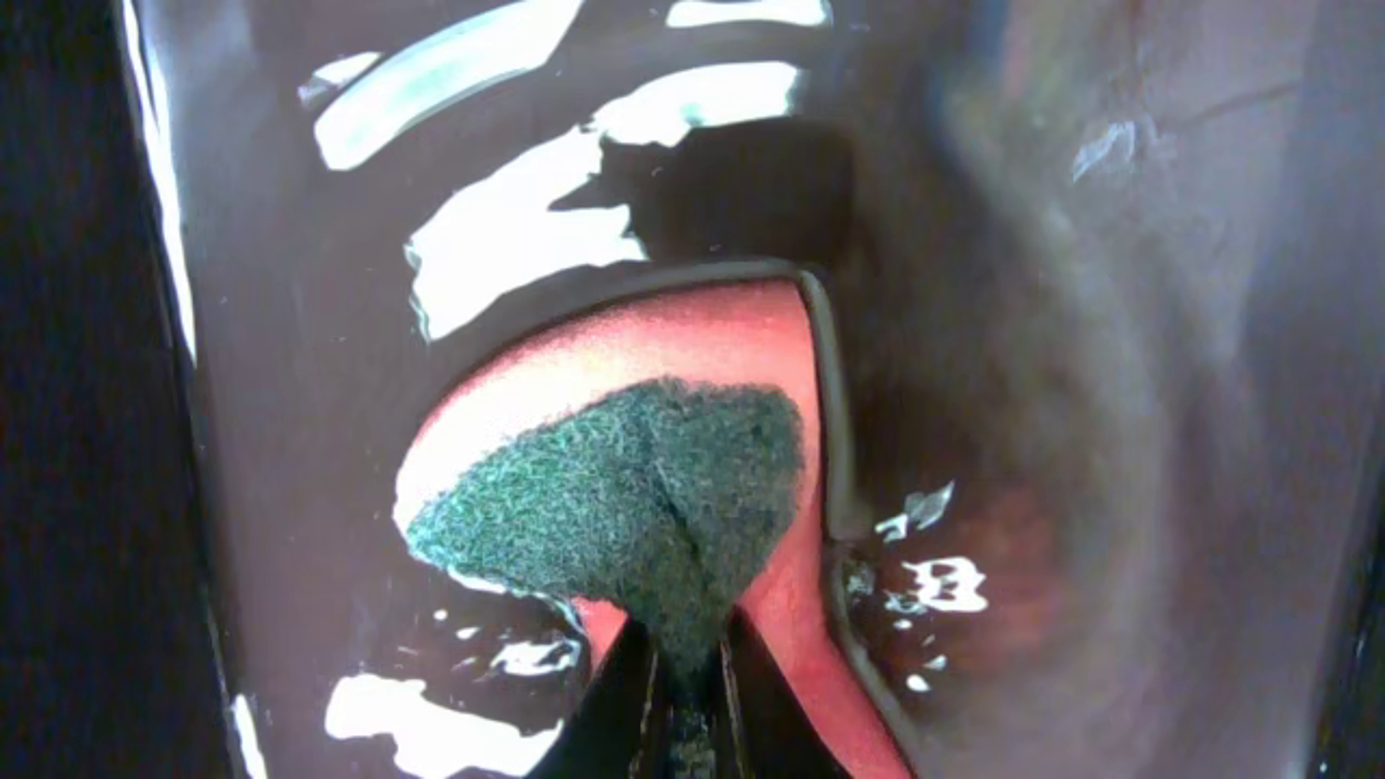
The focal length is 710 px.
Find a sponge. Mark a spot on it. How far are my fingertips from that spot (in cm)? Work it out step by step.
Where the fingertips would meet: at (684, 644), depth ~ 9.5 cm
Sponge: at (628, 509), depth ~ 8.3 cm
Ahead = object depth - fingertip depth = 8.3 - 9.5 = -1.2 cm
Right of the fingertips ~ -0.7 cm
Down from the fingertips ~ -2.0 cm
Straight-line distance = sqrt(ahead**2 + right**2 + down**2) = sqrt((-1.2)**2 + (-0.7)**2 + (-2.0)**2) = 2.4 cm
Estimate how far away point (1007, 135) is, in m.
0.088
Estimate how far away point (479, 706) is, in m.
0.106
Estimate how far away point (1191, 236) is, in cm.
9.1
